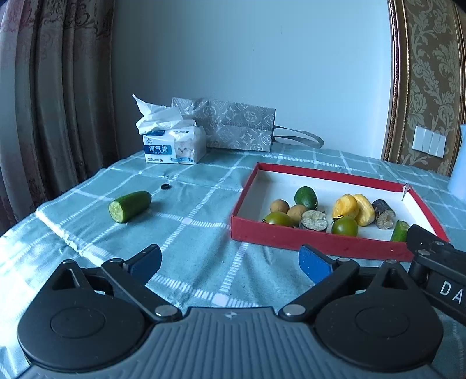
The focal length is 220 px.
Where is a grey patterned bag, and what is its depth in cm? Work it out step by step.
Position in the image: (239, 128)
Edge pixels: (224, 148), (231, 101)
Size in pixels = √((231 - 224)² + (148 - 101)²) = 48 px
Real size ≈ 12.6 cm
Distance = focal length · real size / size in pixels = 220 · 12.6 / 48 = 57.8 cm
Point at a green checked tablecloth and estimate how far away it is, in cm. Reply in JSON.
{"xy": [186, 233], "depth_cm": 27.0}
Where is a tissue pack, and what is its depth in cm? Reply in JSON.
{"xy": [175, 146], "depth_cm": 46.1}
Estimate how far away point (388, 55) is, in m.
0.504
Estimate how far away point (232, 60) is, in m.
0.742
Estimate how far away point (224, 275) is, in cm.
20.7
